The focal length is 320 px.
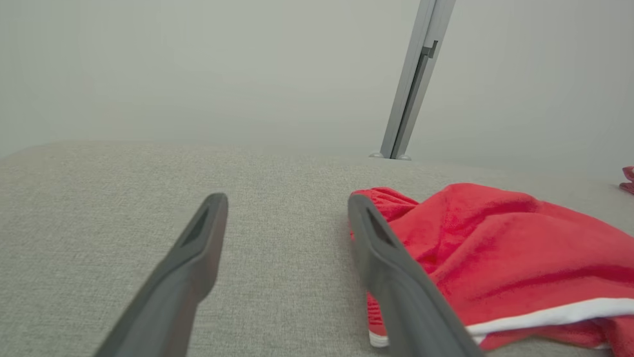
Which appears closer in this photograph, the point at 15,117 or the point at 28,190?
the point at 28,190

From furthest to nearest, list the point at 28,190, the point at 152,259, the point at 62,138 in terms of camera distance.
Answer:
1. the point at 62,138
2. the point at 28,190
3. the point at 152,259

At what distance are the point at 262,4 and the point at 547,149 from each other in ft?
2.499

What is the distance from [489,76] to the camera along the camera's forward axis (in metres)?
0.717

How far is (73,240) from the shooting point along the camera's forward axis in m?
0.247

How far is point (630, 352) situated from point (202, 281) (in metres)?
0.275

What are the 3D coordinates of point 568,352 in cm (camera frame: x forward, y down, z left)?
(22.0, 12.0, -17.4)

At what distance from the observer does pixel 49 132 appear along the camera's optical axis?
28.57 inches

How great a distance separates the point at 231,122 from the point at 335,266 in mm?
562

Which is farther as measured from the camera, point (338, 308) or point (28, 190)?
point (28, 190)

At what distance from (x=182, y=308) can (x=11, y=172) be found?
16.76 inches

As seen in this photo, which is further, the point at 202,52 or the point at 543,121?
the point at 543,121

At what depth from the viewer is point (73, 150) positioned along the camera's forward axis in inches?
15.85

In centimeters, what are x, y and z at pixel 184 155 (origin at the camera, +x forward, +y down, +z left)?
(40.8, -3.0, 17.5)

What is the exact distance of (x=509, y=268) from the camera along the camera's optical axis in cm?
22.7

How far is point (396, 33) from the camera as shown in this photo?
2.152ft

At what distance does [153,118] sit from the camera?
72.1cm

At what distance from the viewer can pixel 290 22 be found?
634mm

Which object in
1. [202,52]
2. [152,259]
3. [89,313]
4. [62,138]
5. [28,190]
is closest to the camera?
[89,313]

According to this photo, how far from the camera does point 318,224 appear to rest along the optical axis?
301mm

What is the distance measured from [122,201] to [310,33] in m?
0.504

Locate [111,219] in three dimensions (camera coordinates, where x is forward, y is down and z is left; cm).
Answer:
(27.4, 3.7, 18.6)

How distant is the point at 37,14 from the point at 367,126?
74.4 centimetres
